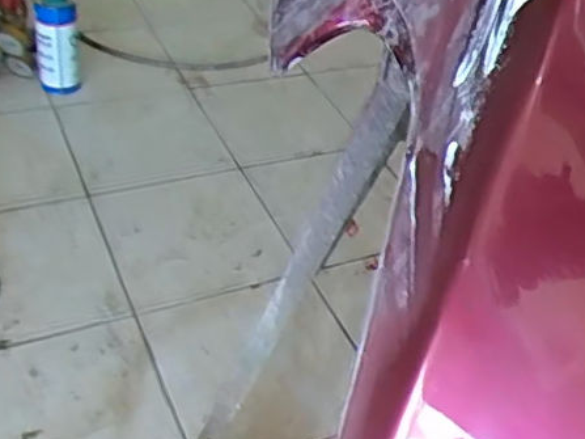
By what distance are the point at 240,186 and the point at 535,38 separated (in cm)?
99.7

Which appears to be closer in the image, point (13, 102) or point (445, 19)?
point (445, 19)

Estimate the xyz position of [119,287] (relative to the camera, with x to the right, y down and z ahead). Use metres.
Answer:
(-0.273, 0.107, 1.169)

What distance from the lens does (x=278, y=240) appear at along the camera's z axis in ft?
4.243

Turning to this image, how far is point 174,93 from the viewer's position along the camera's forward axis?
5.324 feet

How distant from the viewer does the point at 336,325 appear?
3.668ft

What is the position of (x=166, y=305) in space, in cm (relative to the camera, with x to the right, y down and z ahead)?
(-19.7, 13.5, 116.2)

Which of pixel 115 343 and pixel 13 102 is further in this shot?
pixel 13 102

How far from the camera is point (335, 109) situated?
5.379 ft

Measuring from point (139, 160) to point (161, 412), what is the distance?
1.786 feet

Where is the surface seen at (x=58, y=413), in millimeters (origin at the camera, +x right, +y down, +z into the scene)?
(-315, 261, 999)

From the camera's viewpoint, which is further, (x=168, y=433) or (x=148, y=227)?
(x=148, y=227)

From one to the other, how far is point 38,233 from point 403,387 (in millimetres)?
940

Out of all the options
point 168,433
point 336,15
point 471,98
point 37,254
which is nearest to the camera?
point 471,98

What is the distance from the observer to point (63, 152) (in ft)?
4.517

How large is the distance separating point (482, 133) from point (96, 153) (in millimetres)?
1095

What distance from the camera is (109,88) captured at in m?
1.563

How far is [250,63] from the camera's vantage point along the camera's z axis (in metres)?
1.718

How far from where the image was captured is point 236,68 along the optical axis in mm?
1704

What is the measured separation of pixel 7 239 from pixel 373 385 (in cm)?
93.5

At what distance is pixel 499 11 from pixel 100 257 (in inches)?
35.61

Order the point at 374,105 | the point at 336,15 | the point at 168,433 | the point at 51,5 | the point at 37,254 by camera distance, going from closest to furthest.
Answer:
the point at 336,15, the point at 374,105, the point at 168,433, the point at 37,254, the point at 51,5

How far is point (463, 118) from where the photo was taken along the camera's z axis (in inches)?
16.78
